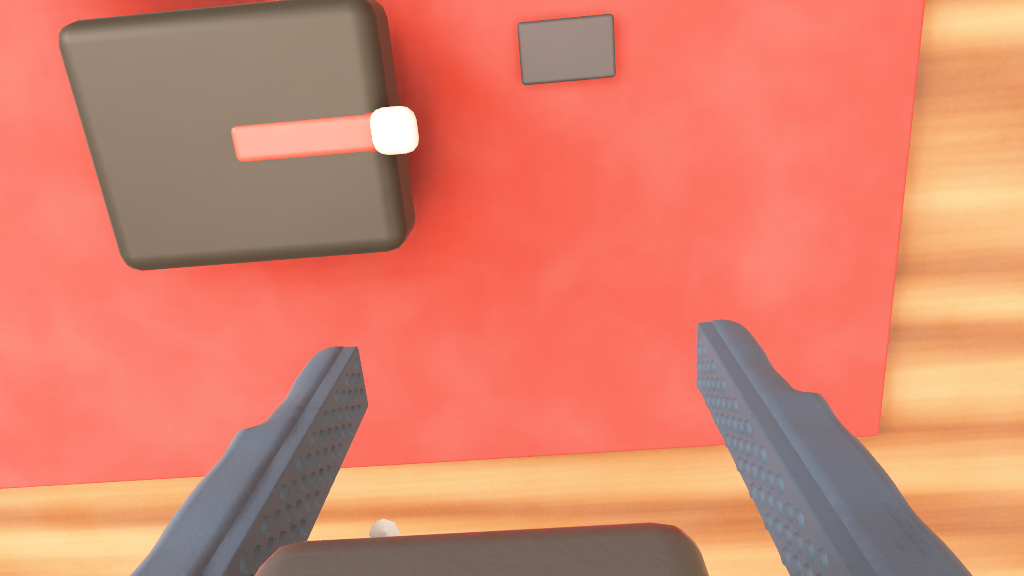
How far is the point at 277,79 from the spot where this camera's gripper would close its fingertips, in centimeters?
13.7

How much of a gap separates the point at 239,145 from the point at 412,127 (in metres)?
0.06

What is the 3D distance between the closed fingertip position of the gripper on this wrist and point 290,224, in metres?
0.12

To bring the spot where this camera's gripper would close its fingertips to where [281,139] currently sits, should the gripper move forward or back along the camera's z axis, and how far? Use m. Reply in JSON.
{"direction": "forward", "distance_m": 0.069}

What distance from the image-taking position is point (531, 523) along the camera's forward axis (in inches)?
14.28

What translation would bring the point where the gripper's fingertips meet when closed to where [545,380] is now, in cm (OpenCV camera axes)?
(1.2, 2.5, 15.8)

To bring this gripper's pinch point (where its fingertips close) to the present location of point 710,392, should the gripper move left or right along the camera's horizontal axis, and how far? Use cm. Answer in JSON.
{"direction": "right", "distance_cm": 4.0}

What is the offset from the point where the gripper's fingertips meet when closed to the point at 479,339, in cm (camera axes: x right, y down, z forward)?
(-1.9, 0.5, 15.2)

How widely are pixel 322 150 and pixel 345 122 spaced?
0.51 inches

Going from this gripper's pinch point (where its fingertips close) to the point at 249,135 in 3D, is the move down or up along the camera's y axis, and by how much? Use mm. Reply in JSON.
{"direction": "up", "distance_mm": 71}

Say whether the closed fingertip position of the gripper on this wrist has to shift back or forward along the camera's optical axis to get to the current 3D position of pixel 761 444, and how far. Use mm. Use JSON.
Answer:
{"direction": "back", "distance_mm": 51}

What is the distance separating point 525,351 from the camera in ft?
1.05

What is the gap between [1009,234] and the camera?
303mm

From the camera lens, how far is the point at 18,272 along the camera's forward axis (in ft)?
1.03

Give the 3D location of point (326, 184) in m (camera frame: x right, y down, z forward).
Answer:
(-0.066, -0.037, 0.242)

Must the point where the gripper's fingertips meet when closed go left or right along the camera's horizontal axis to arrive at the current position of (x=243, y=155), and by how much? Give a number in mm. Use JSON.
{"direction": "left", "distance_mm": 97}

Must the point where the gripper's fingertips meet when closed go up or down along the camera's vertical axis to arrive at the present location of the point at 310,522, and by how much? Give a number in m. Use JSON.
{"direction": "down", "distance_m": 0.025}

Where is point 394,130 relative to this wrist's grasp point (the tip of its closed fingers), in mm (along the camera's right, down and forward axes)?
(-43, -72, 63)

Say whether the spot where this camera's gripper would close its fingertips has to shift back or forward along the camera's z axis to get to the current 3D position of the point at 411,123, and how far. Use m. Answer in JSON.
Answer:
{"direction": "forward", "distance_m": 0.064}
